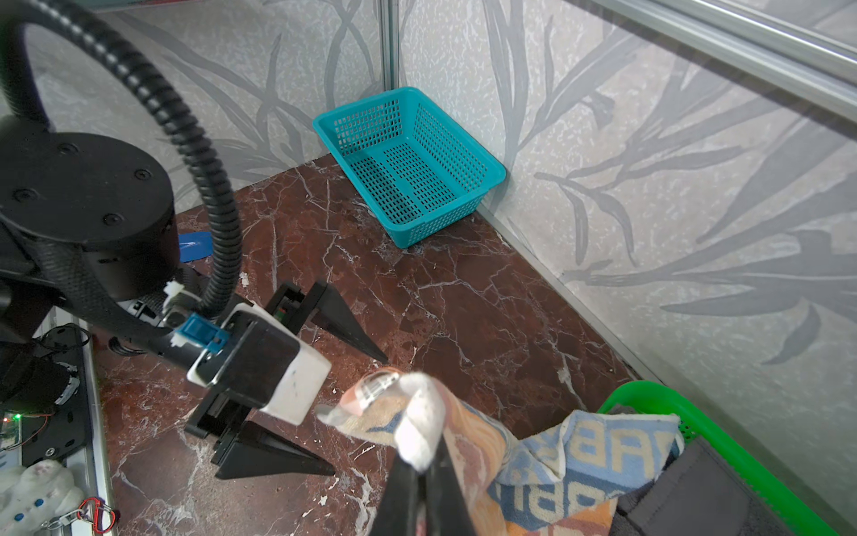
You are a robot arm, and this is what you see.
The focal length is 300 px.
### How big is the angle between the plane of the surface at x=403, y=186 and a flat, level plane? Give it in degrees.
0

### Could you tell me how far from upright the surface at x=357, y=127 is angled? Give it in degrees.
7

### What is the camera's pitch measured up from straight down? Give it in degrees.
33

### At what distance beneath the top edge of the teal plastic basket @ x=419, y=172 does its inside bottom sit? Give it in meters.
0.10

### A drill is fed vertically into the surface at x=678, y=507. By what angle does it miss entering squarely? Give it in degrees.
13

